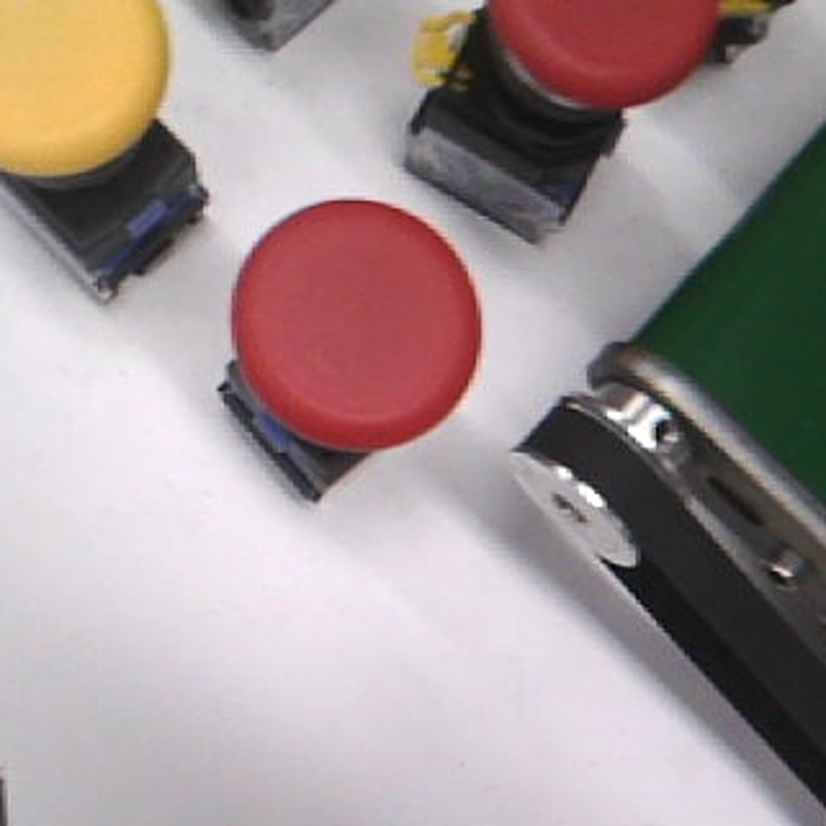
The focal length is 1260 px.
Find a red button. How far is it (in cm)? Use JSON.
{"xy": [356, 302], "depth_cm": 19.0}
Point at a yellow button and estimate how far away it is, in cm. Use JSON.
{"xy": [47, 88], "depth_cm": 18.4}
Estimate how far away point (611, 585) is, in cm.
26.9
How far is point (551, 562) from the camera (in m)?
0.27
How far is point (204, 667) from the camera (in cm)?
25.7
